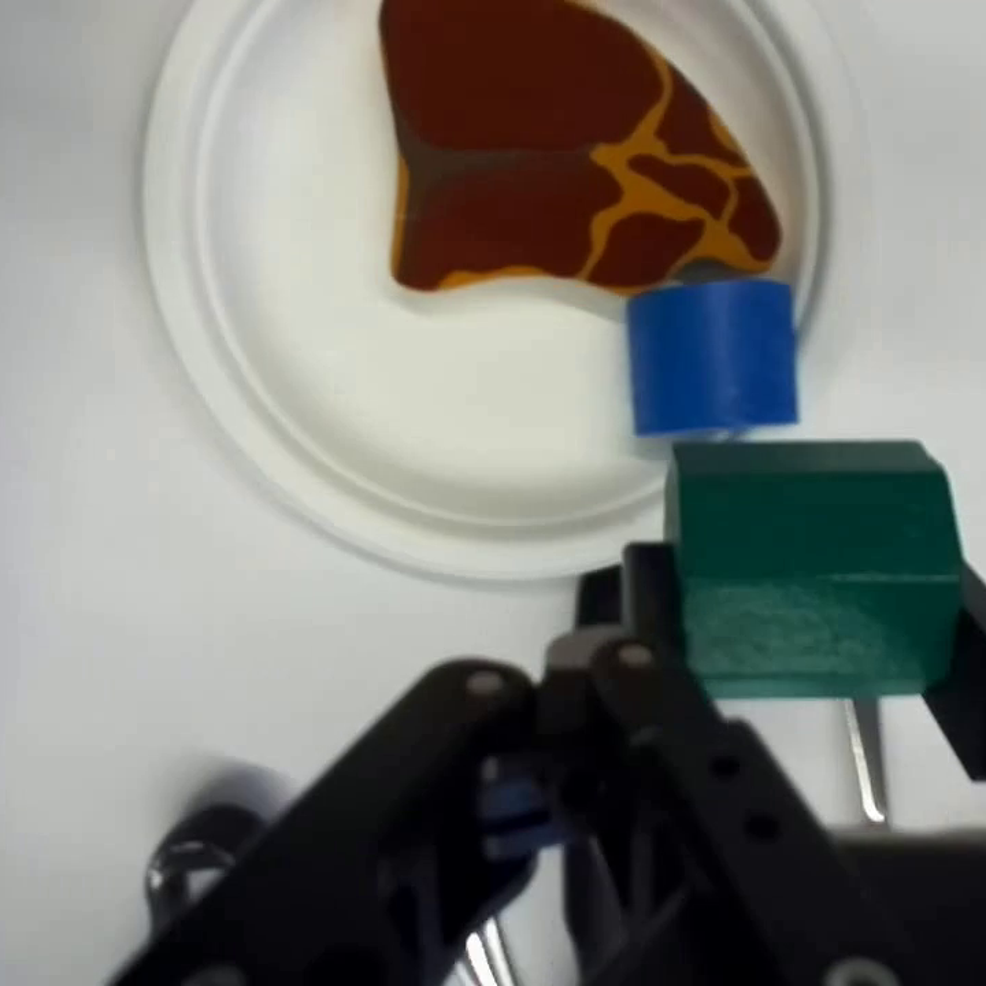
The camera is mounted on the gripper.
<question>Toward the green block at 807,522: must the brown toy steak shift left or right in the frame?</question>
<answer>right</answer>
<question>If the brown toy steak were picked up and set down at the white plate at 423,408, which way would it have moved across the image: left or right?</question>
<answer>left</answer>
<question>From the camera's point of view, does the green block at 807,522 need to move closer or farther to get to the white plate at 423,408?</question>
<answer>farther</answer>
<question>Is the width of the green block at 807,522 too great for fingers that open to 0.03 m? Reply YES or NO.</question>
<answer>YES</answer>
